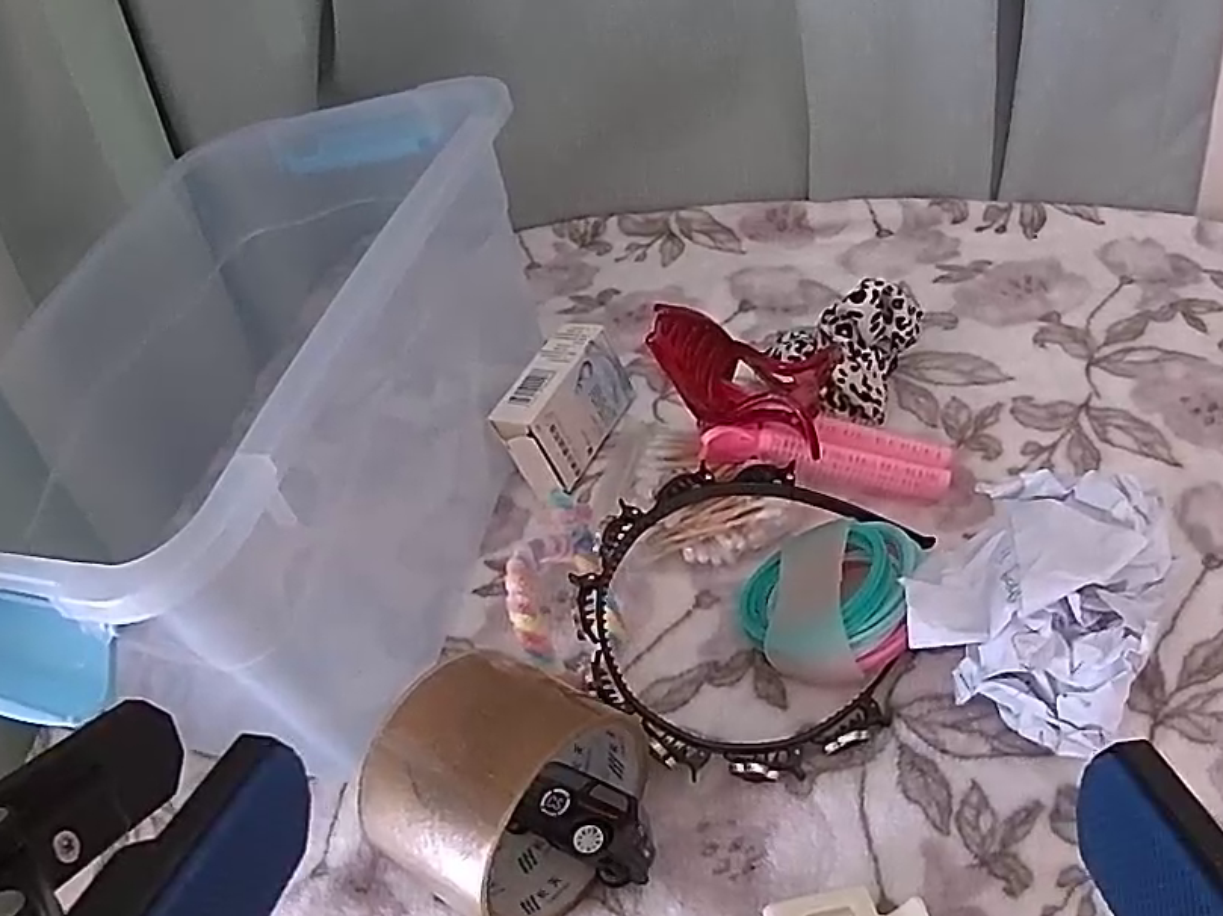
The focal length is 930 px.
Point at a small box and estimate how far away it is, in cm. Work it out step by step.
Pixel: (570, 399)
Edge pixels: (522, 376), (608, 440)
Apparent span = √((608 − 522)² + (440 − 376)²) = 107 px
Physical span ≈ 5.3 cm
Distance from the camera = focal length × physical span ÷ apparent span = 930 × 5.3 ÷ 107 = 46.1 cm
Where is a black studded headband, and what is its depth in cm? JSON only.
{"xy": [746, 758], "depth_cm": 31.8}
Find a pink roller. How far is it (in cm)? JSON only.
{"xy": [871, 448], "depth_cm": 38.3}
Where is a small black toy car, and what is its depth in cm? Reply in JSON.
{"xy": [584, 812], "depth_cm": 29.2}
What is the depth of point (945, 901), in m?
0.28
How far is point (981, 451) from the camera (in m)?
0.41
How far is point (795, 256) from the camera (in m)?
0.53
